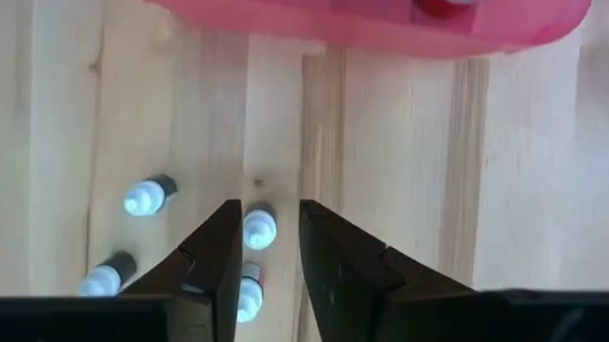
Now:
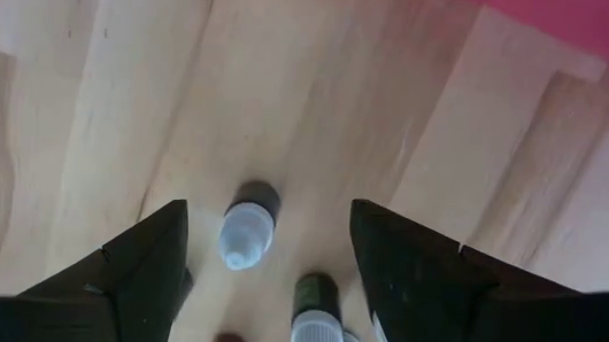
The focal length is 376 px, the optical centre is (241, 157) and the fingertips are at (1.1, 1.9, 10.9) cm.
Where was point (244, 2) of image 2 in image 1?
[118, 67]
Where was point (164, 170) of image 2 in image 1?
[97, 188]
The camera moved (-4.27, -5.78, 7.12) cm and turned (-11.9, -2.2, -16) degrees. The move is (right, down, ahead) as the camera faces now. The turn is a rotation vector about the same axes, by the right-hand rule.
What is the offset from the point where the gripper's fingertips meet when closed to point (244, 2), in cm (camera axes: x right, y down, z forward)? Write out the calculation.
Same point in image 1: (118, 67)
Lens distortion: small
Without the rotation = (118, 67) rotated by (11.9, 2.2, 16) degrees = (167, -51)
Disparity in x = 167 - 244 = -77 px
Pixels from centre = 167 - 241 = -74 px
Depth = (focal length · move right - pixels from centre · move ahead) / disparity = (376 · (-4.27) - (-74) · 7.12) / (-77) = (-1605.52 - (-526.88)) / (-77) = -1078.64 / (-77) = 14.0 cm
Right of the camera = (x - centre x) · depth / focal length = (244 - 241) · 14.0 / 376 = 0.1 cm
Down from the camera = (y - centre y) · depth / focal length = (2 - 157) · 14.0 / 376 = -5.8 cm
Offset = (right, down, depth) - fingertips = (0.1, -5.8, 14.0) - (1.1, 1.9, 10.9) = (-1.0, -7.7, 3.1) cm
Would closing now pinch that exact spot? no
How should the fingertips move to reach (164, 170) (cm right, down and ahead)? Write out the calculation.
Same point in image 1: (97, 188)
Lens distortion: small
Without the rotation = (97, 188) rotated by (11.9, 2.2, 16) degrees = (119, 72)
Disparity in y = 72 - 170 = -98 px
Pixels from centre = 72 - 157 = -85 px
Depth = (focal length · move down - pixels from centre · move ahead) / disparity = (376 · (-5.78) - (-85) · 7.12) / (-98) = (-2173.28 - (-605.2)) / (-98) = -1568.08 / (-98) = 16.0 cm
Right of the camera = (x - centre x) · depth / focal length = (164 - 241) · 16.0 / 376 = -3.3 cm
Down from the camera = (y - centre y) · depth / focal length = (170 - 157) · 16.0 / 376 = 0.6 cm
Offset = (right, down, depth) - fingertips = (-3.3, 0.6, 16.0) - (1.1, 1.9, 10.9) = (-4.4, -1.3, 5.1) cm
Would closing now pinch that exact spot? no
